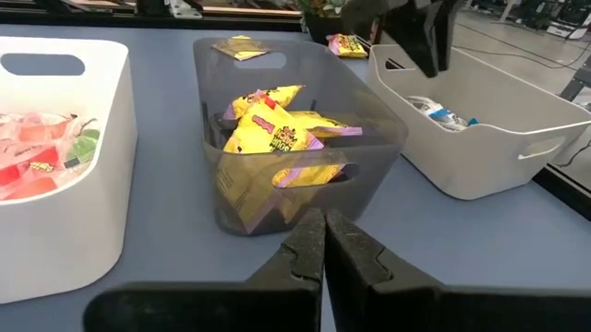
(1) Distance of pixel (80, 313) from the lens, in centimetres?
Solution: approx. 16.3 centimetres
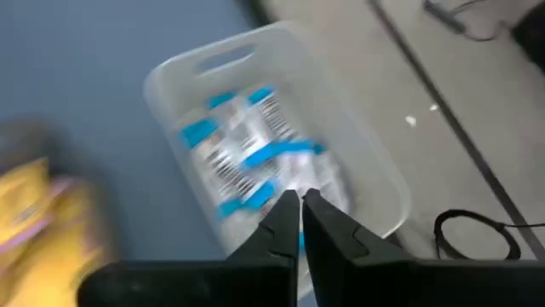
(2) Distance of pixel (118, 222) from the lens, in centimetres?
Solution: approx. 24.6 centimetres
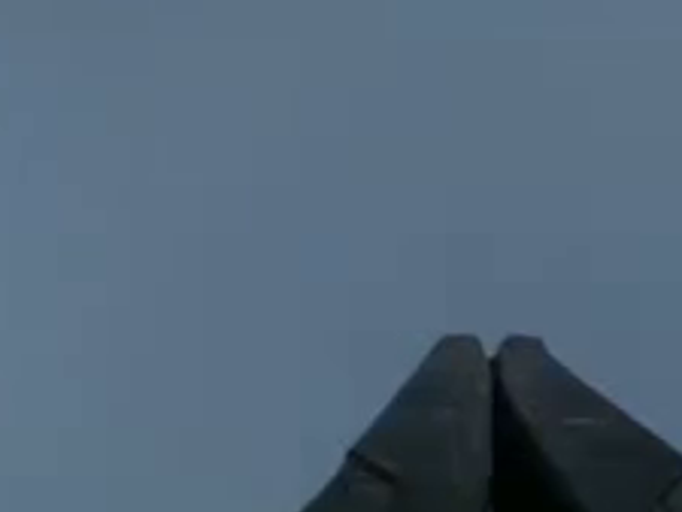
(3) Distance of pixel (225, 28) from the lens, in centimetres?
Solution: approx. 18.0 centimetres
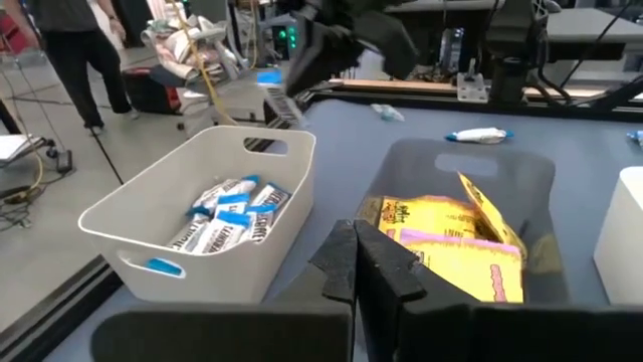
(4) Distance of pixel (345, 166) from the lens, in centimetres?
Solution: approx. 44.4 centimetres
